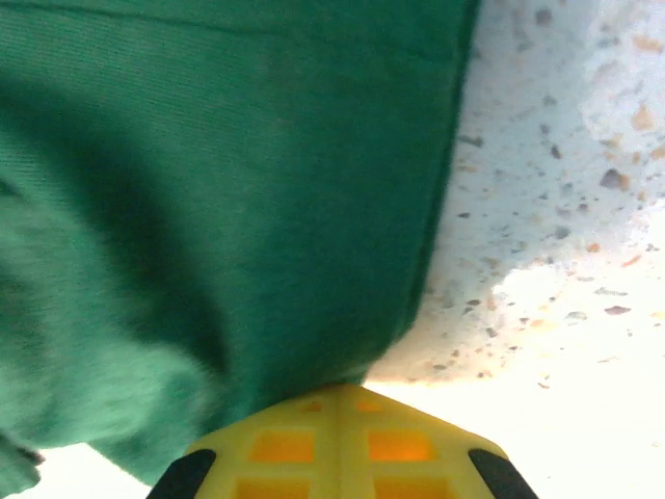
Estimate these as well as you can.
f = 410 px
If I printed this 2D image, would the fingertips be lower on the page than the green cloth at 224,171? yes
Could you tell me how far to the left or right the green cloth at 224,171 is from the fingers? left 20 millimeters
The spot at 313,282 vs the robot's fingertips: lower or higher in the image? higher
